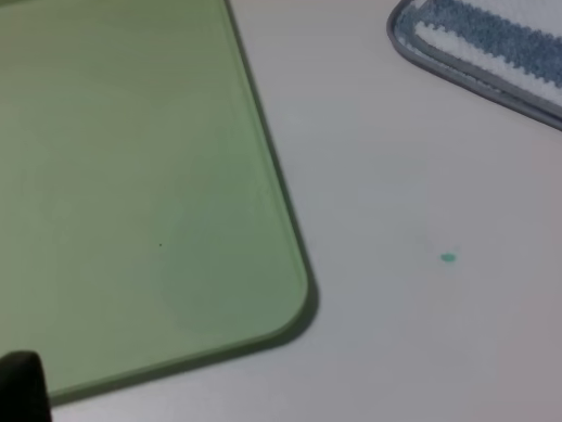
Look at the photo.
<question>what depth is pixel (x=114, y=40) at</question>
<answer>roughly 51.4 centimetres</answer>
<question>Pixel (x=88, y=153) vs pixel (x=456, y=348): how much deeper into the scene is the first?</question>
<answer>roughly 9.6 centimetres</answer>
<question>Between pixel (x=69, y=182) and pixel (x=84, y=346), which is at greater depth?</question>
<answer>pixel (x=69, y=182)</answer>
<question>What distance separates pixel (x=69, y=182) from pixel (x=248, y=165)?</question>
<answer>roughly 11.8 centimetres</answer>
<question>what is distance of pixel (x=344, y=265) to the camera</question>
<answer>roughly 38.9 centimetres</answer>
<question>What's the depth of pixel (x=248, y=165) in this frame?</question>
<answer>roughly 43.6 centimetres</answer>
